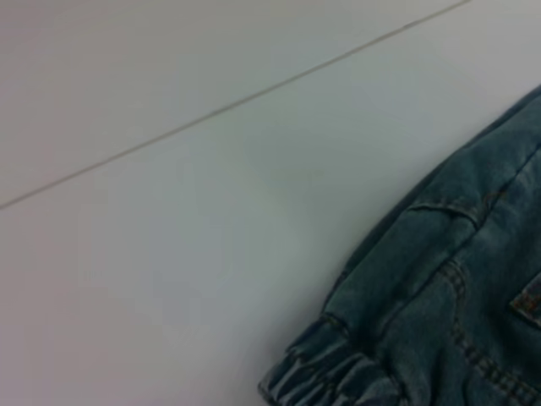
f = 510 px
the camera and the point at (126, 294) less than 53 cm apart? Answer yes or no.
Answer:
yes
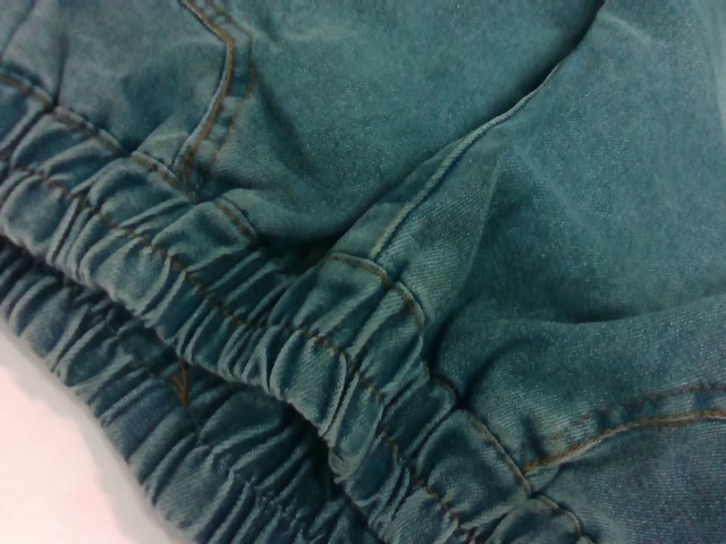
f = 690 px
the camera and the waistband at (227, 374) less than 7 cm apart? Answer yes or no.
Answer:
no
